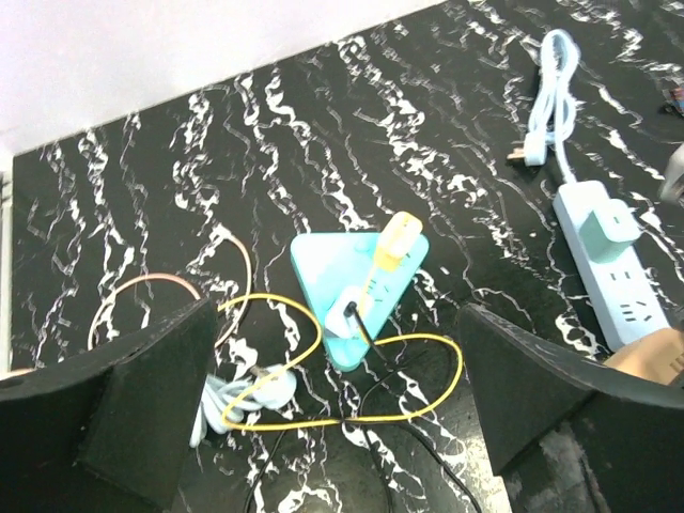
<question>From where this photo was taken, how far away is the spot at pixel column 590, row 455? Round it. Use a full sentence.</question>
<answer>The camera's distance to the spot at pixel column 590, row 455 comes out to 7 cm.</answer>
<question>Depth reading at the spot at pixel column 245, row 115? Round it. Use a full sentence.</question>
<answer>The estimated depth of the spot at pixel column 245, row 115 from the camera is 57 cm.</answer>
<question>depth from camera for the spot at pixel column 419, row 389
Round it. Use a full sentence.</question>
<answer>The spot at pixel column 419, row 389 sits 38 cm from the camera.</answer>
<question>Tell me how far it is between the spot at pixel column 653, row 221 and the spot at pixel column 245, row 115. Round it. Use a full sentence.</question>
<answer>The vector from the spot at pixel column 653, row 221 to the spot at pixel column 245, row 115 has a length of 50 cm.</answer>
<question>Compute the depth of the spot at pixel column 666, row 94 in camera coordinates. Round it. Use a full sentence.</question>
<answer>The camera is separated from the spot at pixel column 666, row 94 by 50 cm.</answer>
